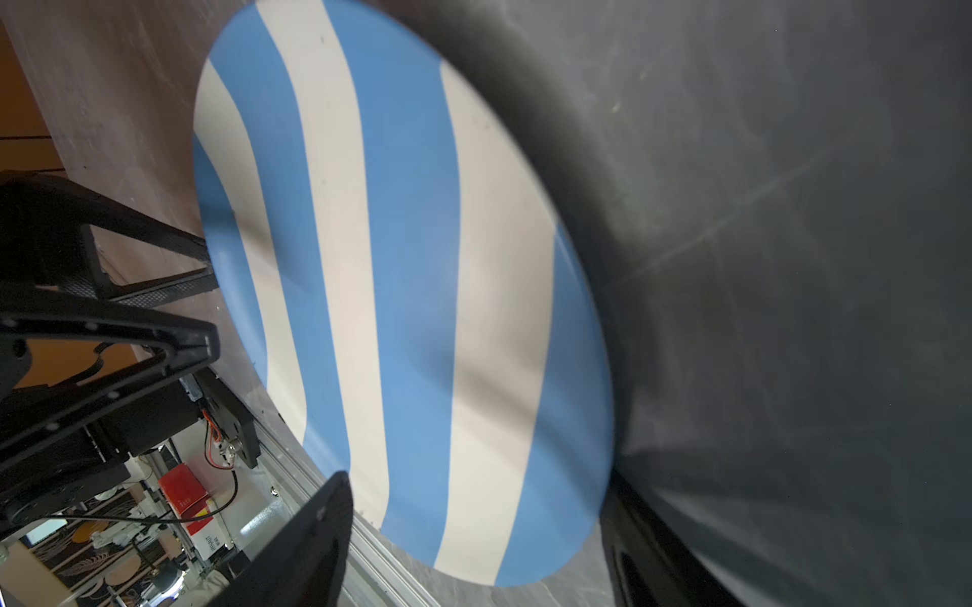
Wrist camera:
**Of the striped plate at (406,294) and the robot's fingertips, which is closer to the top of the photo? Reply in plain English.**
The striped plate at (406,294) is closer to the top edge than the robot's fingertips.

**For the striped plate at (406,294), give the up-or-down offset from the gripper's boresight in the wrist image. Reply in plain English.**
To line the gripper up with the striped plate at (406,294) in its own frame, it must move 1.6 in up.

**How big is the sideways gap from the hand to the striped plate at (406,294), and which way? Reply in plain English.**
Measured sideways from the fingers, the position of the striped plate at (406,294) is 0.9 in to the left.

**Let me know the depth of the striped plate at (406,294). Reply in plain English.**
From the viewpoint of this photo, the striped plate at (406,294) is 4.1 in away.

